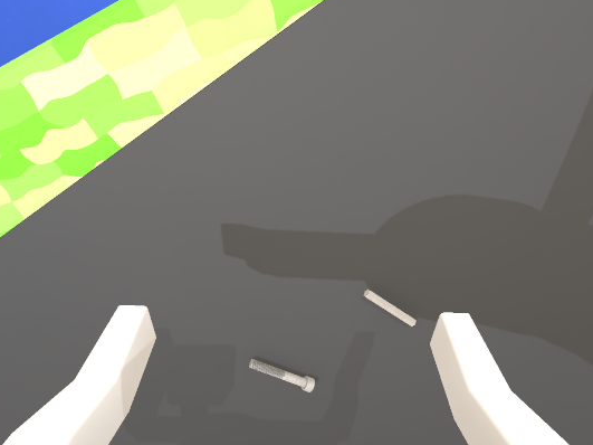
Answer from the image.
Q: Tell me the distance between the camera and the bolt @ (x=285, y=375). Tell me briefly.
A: Roughly 21.9cm.
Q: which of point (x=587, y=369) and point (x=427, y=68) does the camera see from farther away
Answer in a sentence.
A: That's point (x=587, y=369).
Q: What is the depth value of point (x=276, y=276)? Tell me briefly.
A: Close to 18.1cm.
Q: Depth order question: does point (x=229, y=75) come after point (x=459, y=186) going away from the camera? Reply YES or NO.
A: NO
